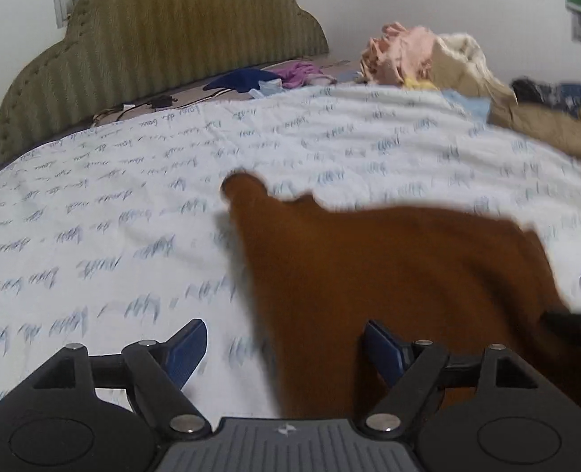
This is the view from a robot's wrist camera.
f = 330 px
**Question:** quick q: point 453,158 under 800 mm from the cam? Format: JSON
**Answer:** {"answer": true}

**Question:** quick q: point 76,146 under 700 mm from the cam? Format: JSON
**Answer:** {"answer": true}

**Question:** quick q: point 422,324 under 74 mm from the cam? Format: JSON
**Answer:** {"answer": false}

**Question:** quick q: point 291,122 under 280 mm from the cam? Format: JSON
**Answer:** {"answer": false}

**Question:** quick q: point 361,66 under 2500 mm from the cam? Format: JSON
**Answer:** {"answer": true}

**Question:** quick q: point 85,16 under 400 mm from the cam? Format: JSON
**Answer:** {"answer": false}

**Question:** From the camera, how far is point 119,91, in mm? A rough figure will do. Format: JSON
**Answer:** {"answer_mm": 1057}

